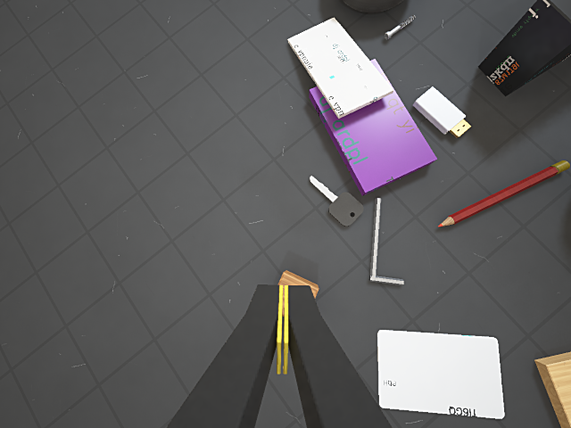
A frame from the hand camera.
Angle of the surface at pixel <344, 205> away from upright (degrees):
90°
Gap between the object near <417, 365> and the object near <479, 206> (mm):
81 millimeters
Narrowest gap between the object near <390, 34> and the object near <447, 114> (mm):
62 millimeters
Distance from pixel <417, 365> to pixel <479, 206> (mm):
130 millimeters
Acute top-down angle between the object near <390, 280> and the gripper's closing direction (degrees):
84°
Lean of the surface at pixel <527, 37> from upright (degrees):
0°
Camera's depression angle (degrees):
79°
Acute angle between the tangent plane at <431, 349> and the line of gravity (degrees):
90°
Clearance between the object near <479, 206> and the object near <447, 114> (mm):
53 millimeters
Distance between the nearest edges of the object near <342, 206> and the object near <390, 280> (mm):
9 millimeters
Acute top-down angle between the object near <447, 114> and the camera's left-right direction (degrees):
50°
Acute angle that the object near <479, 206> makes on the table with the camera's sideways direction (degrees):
26°
